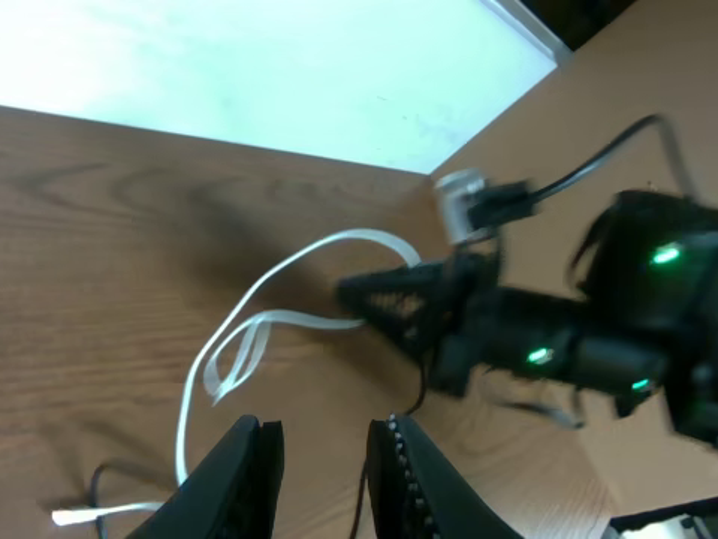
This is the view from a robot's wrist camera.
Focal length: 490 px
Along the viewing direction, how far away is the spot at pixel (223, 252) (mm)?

Roughly 599 mm

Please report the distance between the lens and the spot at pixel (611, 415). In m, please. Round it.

Roughly 0.98 m

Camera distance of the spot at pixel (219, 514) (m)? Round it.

Roughly 0.06 m

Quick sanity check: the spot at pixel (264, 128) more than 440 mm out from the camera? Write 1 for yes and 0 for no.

1

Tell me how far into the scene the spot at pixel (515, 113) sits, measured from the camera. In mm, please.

Roughly 1049 mm

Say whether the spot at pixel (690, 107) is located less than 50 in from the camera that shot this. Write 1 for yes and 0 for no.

1

